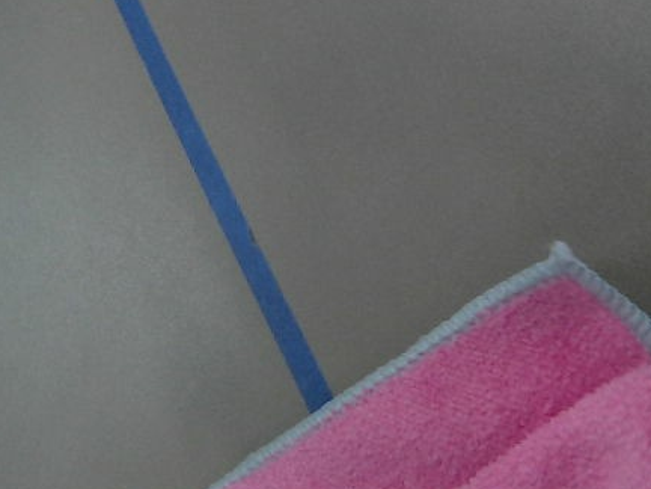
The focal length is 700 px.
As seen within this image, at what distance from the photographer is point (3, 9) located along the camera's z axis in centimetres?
30.7

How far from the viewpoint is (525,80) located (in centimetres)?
17.8

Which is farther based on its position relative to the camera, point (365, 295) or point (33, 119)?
point (33, 119)

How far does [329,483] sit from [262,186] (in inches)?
3.70

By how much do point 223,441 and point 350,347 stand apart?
0.060 meters

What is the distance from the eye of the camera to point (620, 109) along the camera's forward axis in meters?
0.164

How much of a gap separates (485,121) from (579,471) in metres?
0.091

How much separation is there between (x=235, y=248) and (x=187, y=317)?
0.032 meters

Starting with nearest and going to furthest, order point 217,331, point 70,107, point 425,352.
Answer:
1. point 425,352
2. point 217,331
3. point 70,107

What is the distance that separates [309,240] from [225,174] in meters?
0.041

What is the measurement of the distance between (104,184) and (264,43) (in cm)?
8.7

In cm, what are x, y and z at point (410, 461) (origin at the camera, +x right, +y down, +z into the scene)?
(2.4, 6.0, 19.2)

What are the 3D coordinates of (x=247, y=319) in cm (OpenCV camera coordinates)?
(-2.5, 2.4, 22.9)

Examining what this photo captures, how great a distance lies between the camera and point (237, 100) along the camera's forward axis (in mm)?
233

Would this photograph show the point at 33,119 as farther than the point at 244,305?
Yes

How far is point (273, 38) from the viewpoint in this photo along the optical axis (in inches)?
8.84

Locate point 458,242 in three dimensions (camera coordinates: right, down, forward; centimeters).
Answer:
(3.6, -0.1, 18.8)

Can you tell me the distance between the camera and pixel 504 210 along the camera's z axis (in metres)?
0.181

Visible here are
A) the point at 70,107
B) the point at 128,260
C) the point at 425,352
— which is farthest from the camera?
the point at 70,107

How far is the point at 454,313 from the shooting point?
7.43 inches

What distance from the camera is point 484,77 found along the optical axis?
0.184 metres

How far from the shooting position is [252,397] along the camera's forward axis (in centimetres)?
22.8

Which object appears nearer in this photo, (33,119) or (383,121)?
(383,121)
